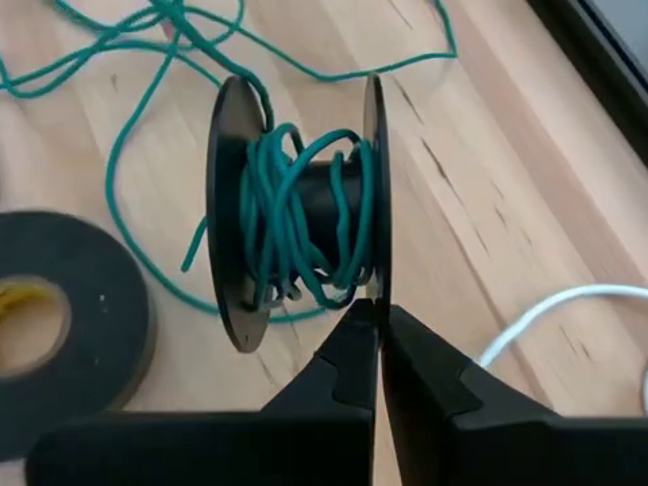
what depth is the surface at 479,118 at 9.2in
Which one is more distant from the lens: the surface at 216,236 or the surface at 536,397? The surface at 536,397
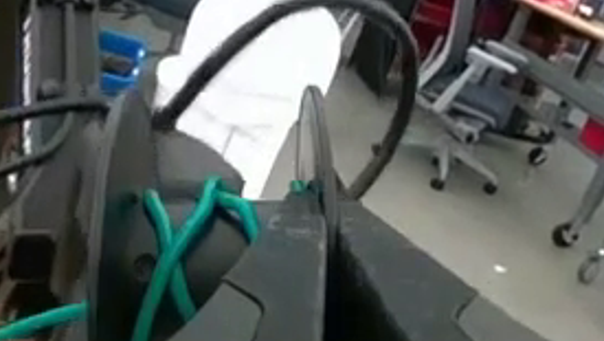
what depth is the surface at 460,82 at 140.0in
Which one is more distant from the lens: the surface at 211,333 or the surface at 179,1? The surface at 179,1
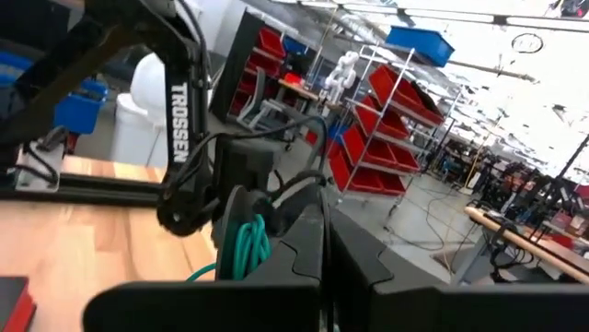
what depth is the surface at 535,227 at 78.1in
Which one is more distant from the lens: the surface at 219,100 or the surface at 338,35? The surface at 338,35
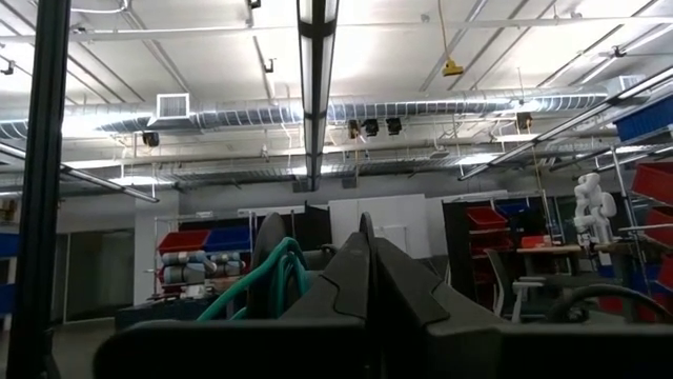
what depth is the surface at 250,59 at 130.2in
Which one is more distant from the lens: the surface at 373,116 or the surface at 504,138? The surface at 504,138
